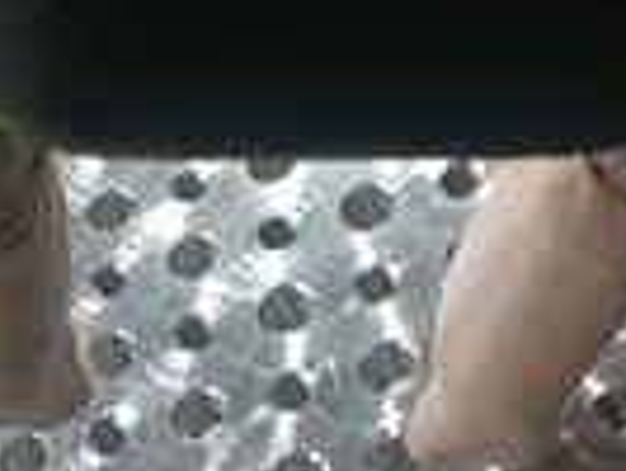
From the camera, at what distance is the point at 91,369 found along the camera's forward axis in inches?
8.42

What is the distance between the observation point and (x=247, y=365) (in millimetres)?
204

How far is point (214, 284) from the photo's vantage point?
21.5 cm

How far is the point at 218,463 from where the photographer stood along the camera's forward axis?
196 mm

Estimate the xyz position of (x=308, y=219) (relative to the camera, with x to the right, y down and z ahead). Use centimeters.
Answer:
(-0.1, -0.2, 21.6)

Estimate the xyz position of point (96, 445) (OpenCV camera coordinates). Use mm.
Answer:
(-32, 31, 206)

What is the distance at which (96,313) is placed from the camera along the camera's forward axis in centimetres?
22.0

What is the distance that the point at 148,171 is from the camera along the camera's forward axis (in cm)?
23.3

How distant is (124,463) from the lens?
0.662 ft

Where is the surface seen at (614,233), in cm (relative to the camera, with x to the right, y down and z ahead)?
(2.7, 0.0, 13.1)

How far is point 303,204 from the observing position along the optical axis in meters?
0.218

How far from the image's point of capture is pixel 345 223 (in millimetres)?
213
